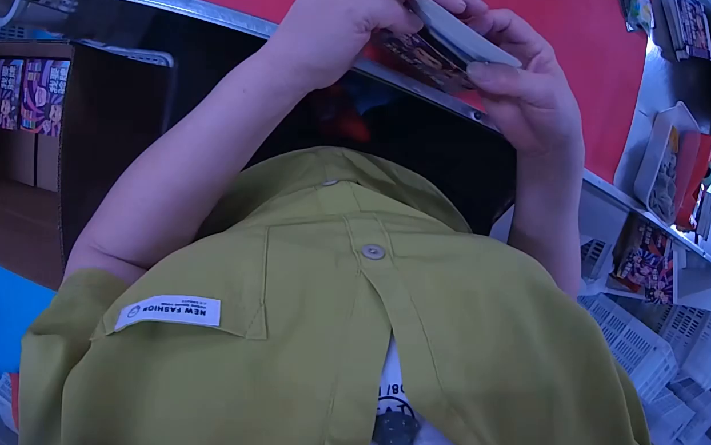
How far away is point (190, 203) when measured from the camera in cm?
22.2

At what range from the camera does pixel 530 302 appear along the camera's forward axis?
0.19 metres

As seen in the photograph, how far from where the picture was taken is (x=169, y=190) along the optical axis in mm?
207

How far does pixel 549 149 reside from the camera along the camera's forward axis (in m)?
0.23

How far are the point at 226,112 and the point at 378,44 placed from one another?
0.15 meters

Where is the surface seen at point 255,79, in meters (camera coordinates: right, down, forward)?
(-0.061, -0.085, 0.195)

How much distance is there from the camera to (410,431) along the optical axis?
144 mm

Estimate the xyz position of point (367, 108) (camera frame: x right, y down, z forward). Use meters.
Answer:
(0.031, -0.279, 0.833)

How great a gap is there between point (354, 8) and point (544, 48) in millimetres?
144

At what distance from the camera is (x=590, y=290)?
77.7 centimetres

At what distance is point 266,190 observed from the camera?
0.29 m

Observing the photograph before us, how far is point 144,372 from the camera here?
0.416 ft

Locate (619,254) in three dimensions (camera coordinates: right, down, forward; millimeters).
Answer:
(805, 128, 852)

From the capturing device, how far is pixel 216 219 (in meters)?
0.28
